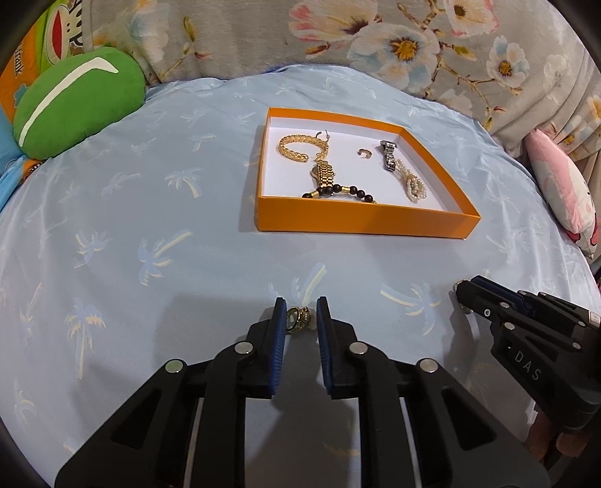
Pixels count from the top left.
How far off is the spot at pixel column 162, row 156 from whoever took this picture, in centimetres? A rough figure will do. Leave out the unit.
23

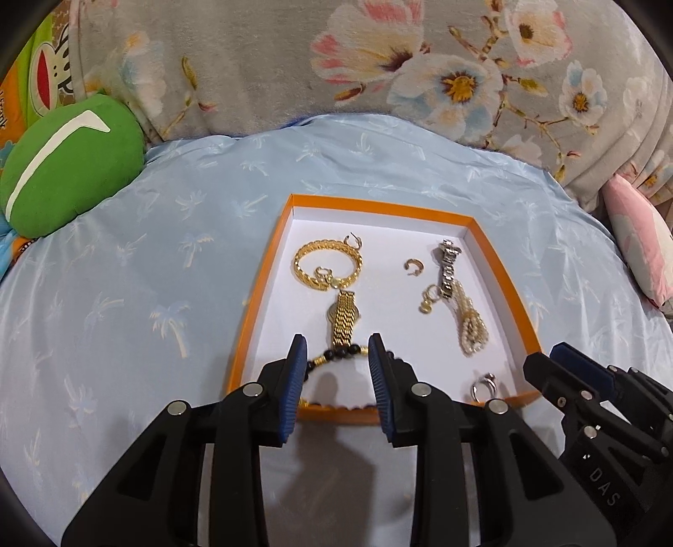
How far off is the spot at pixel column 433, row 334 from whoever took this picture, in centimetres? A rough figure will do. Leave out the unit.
19

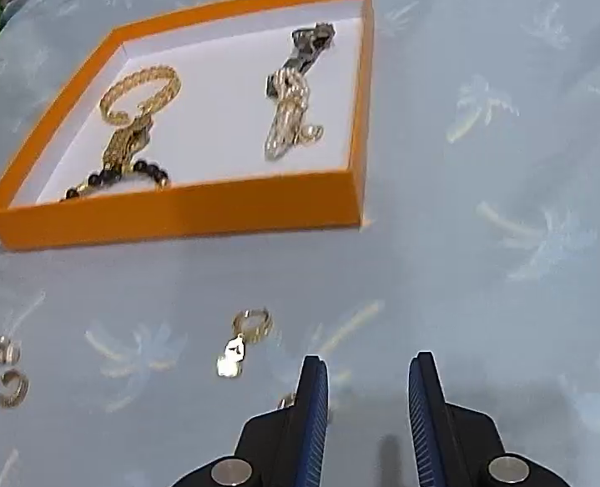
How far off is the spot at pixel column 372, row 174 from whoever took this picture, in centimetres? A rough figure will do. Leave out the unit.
24

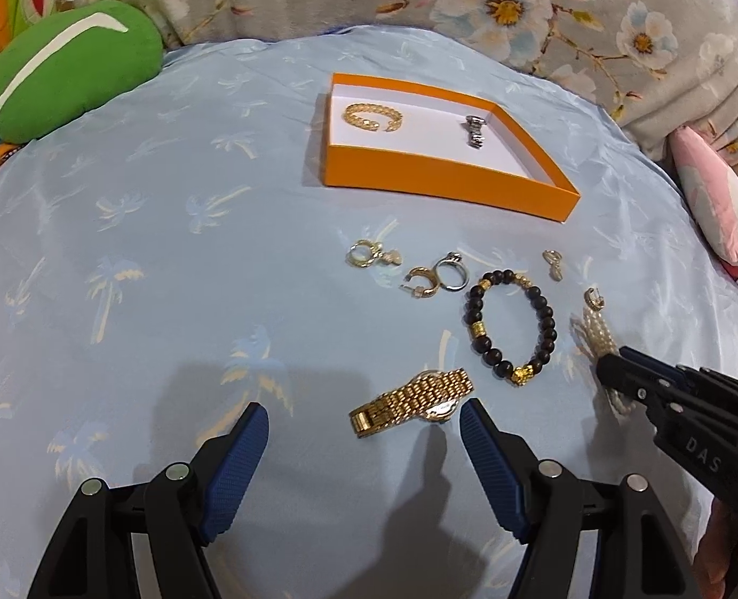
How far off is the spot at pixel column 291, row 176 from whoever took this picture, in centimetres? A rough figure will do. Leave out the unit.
22

